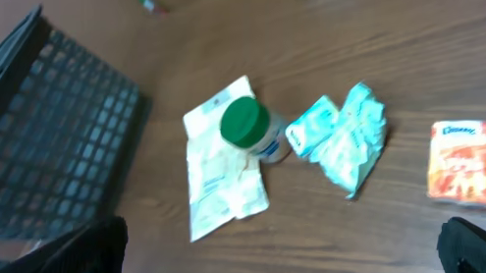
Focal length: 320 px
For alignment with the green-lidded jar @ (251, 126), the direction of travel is left.
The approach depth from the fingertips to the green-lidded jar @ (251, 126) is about 27.6 cm.
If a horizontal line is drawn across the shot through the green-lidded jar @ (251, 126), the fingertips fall below it.
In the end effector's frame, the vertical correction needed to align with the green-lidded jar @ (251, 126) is 10.2 cm down.
